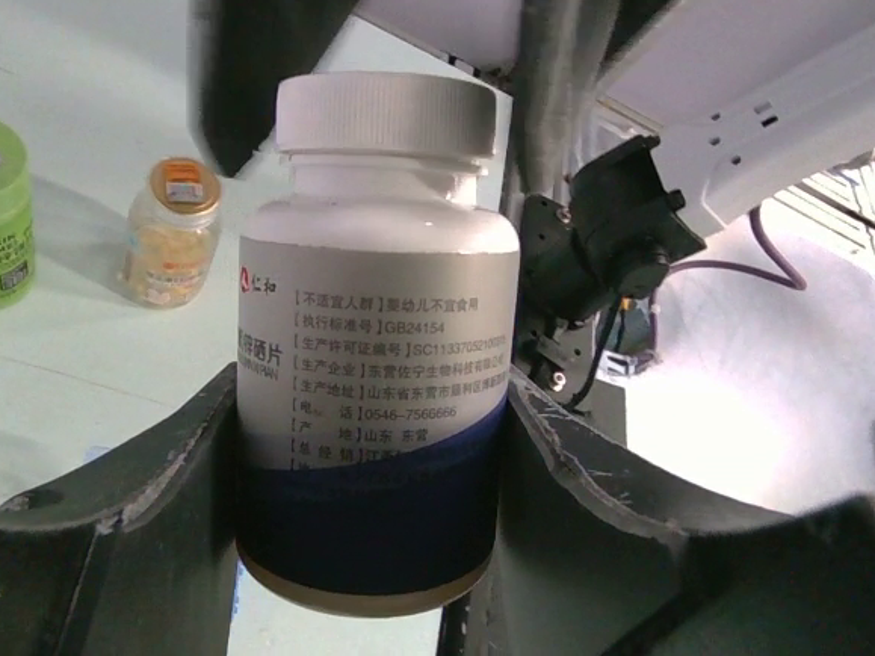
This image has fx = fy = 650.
Operator: What is the true length of the white pill bottle, not its size in pixels? Report lengths in m. Use a full sentence.
Robot: In the real world, the longest dimension of the white pill bottle is about 0.087 m.
Operator: Find the true width of the white pill bottle. Report lengths in m. Use a full sentence.
Robot: To fit around the white pill bottle, the fingers should spread 0.047 m.
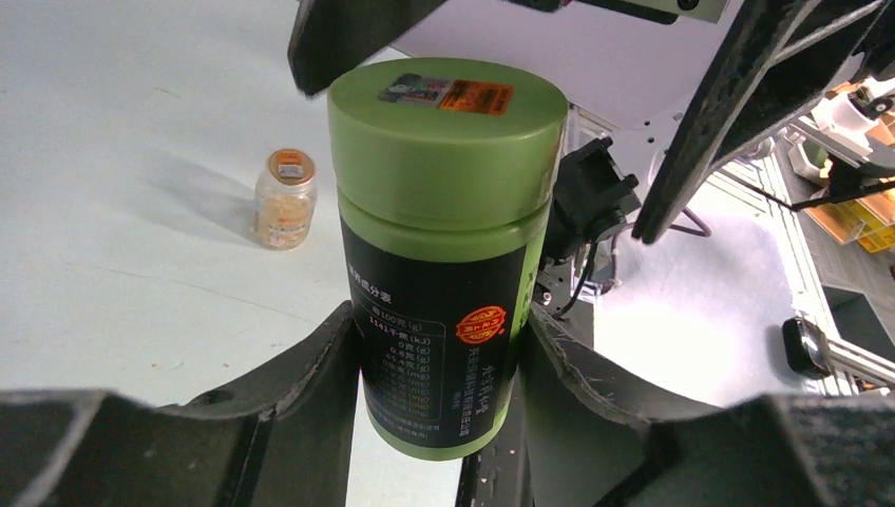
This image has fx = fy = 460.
Operator: What is the true length of the green bottle, not its size in pixels? Report lengths in m. Use a full sentence.
Robot: In the real world, the longest dimension of the green bottle is about 0.109 m.
Operator: Find the true width of the green bottle. Report lengths in m. Use a full sentence.
Robot: To fit around the green bottle, the fingers should spread 0.044 m.
